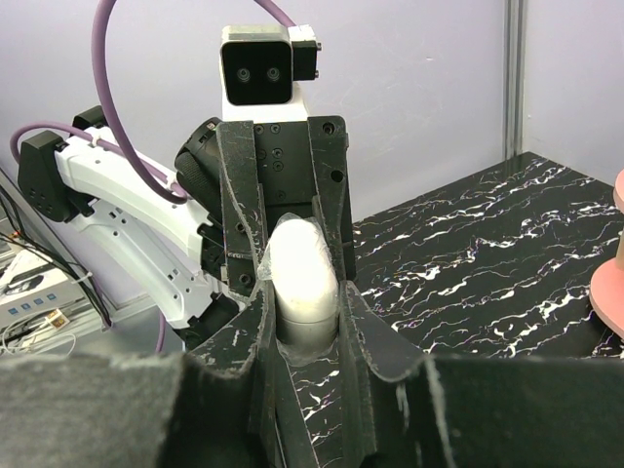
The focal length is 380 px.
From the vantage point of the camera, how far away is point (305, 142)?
0.757 feet

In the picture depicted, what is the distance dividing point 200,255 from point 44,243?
0.545 meters

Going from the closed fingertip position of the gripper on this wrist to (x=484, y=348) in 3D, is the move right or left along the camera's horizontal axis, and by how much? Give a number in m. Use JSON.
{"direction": "right", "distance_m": 0.240}

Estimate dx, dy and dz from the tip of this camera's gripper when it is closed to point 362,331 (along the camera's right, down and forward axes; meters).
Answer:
(0.013, 0.004, -0.053)

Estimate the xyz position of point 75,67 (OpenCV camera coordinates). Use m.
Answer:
(-0.395, -0.280, 0.620)

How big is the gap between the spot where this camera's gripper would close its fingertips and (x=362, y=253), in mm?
634

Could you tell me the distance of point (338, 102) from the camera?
771mm

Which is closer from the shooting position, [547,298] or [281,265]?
[281,265]

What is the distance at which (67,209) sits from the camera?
0.426 m

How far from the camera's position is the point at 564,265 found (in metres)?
0.615

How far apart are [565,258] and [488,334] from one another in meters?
0.206

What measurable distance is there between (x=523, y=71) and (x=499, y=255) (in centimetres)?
44.5

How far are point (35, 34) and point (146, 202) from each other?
0.442m

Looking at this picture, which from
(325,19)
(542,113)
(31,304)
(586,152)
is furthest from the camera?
(31,304)

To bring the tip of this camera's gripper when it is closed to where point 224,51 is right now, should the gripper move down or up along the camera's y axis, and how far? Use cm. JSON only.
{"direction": "up", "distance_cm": 12.5}

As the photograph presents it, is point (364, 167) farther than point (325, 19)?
Yes

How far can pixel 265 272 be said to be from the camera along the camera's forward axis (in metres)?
0.141

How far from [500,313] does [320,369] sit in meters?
0.287

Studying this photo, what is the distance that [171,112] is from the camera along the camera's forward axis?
27.37 inches

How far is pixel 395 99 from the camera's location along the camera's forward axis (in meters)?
0.801

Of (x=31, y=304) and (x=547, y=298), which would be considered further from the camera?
(x=31, y=304)

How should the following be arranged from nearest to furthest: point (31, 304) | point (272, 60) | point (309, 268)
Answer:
point (309, 268) < point (272, 60) < point (31, 304)

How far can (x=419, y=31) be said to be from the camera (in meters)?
0.741

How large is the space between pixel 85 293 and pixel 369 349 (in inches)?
33.88

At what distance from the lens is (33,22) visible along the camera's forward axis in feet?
1.896

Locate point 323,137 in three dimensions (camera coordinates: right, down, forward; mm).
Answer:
(4, -57, 219)

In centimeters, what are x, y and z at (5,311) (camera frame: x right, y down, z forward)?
(-72.2, 17.1, 87.7)
